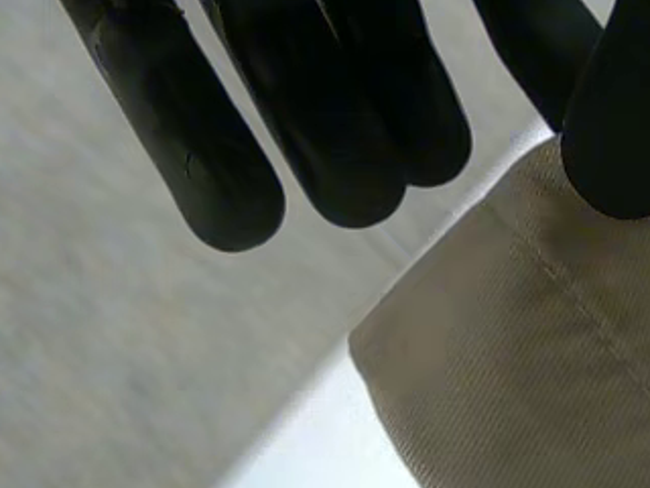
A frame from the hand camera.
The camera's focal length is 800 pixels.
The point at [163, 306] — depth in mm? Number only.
615
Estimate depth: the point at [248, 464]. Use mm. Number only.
620
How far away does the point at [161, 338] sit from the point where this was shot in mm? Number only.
617
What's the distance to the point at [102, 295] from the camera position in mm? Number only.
605
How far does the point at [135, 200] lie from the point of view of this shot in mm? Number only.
605
